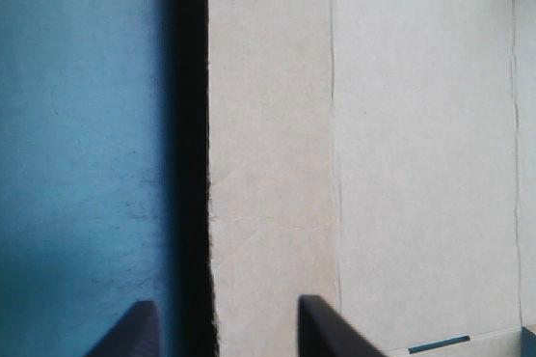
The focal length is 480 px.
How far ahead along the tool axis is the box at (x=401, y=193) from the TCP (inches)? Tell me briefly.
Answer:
That'd be 7.5 inches.
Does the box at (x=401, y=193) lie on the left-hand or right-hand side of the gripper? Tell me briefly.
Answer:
Right, that's it.
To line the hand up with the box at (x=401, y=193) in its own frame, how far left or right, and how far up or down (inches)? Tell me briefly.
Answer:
Move 4.5 inches to the right and 1.1 inches down.
